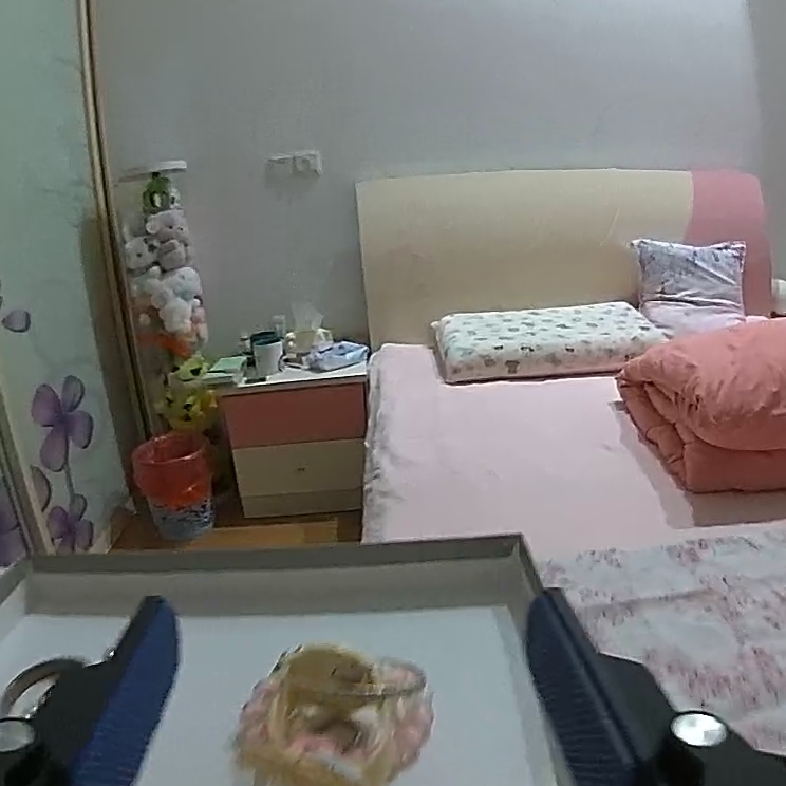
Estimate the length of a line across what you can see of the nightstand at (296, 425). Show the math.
Real size ≈ 46.1 cm
Edges: (291, 369), (305, 512)
Apparent size = √((305 - 291)² + (512 - 369)²) = 144 px
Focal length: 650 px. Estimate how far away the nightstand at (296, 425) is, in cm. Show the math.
Depth = focal length · real size / apparent size = 650 · 46.1 / 144 = 208.1 cm
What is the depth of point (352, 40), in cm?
190.4
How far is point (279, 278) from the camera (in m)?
2.18
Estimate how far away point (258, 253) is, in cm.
215.8
